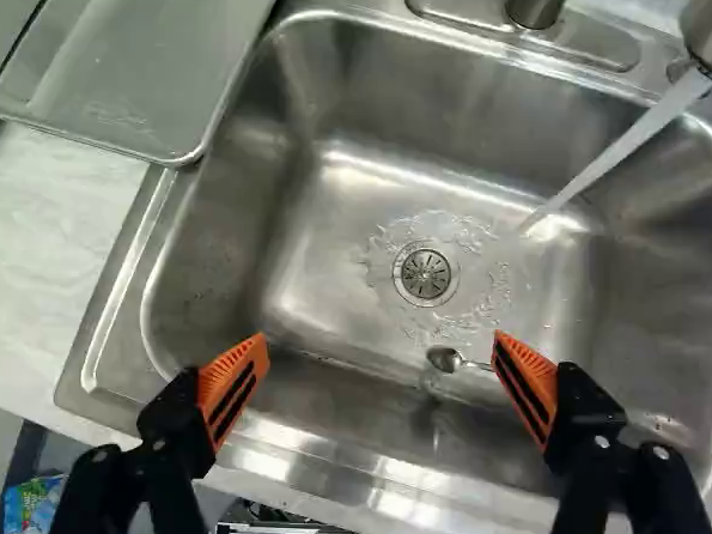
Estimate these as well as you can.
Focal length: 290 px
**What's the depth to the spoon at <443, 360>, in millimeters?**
Approximately 448 millimeters.

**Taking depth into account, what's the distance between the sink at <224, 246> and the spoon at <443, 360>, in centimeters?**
Approximately 35.8 centimeters.

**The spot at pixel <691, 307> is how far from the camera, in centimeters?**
Approximately 27.5 centimeters.

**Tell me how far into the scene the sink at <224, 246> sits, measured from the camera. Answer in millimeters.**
Approximately 346 millimeters.

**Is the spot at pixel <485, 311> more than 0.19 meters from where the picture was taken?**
Yes.

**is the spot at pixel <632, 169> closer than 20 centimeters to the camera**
No.

